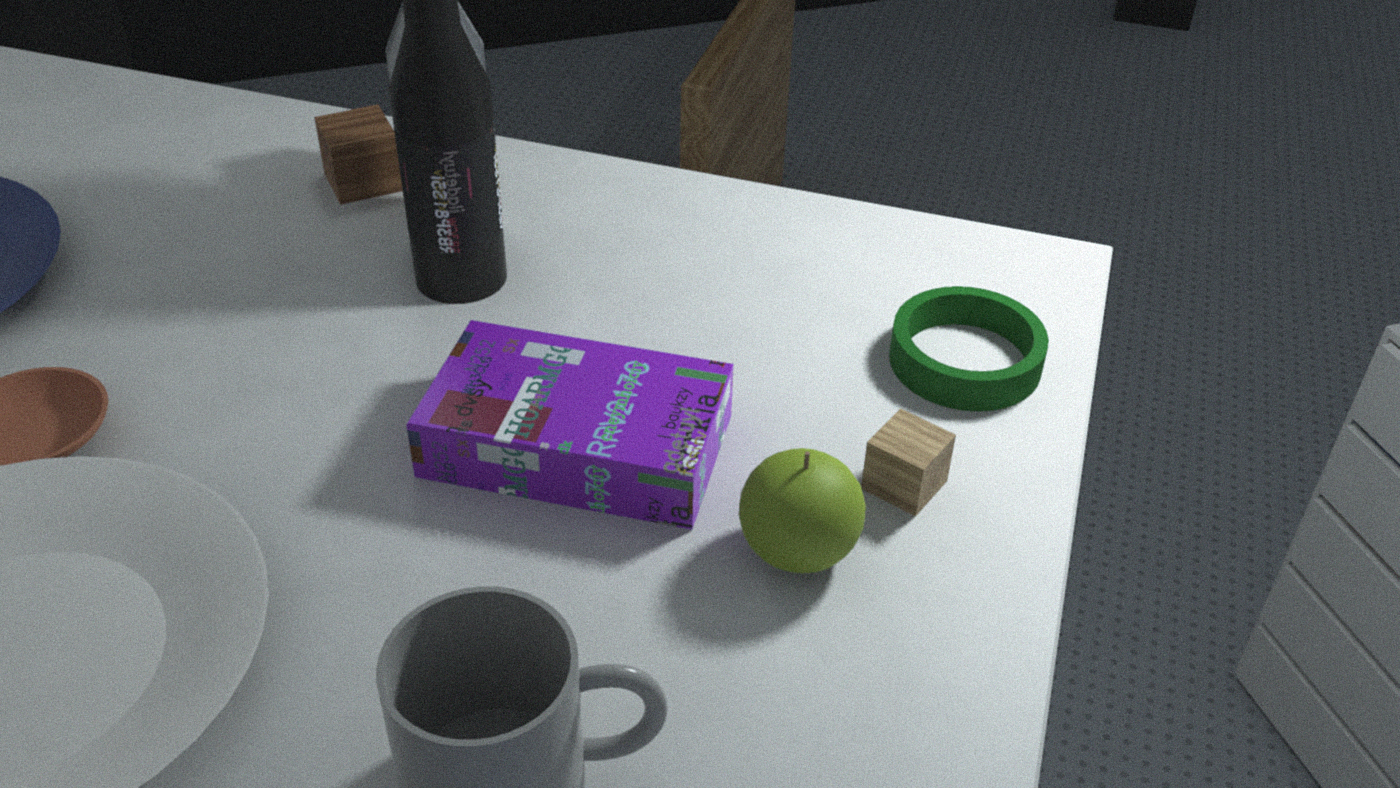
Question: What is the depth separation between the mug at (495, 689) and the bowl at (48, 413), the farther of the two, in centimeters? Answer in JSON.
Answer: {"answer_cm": 15.9}

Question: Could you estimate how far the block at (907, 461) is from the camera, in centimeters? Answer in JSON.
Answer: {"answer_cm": 71.8}

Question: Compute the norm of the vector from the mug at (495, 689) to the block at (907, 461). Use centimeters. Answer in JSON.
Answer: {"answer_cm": 24.6}

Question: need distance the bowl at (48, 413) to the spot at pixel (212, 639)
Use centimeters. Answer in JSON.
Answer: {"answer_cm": 22.2}

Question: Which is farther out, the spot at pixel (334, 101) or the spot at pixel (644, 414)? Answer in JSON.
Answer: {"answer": "spot at pixel (334, 101)"}

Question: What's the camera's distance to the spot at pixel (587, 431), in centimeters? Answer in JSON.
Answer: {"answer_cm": 72.3}

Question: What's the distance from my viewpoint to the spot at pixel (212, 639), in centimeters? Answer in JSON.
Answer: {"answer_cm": 64.6}

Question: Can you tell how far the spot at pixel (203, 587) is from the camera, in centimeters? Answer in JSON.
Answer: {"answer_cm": 67.3}

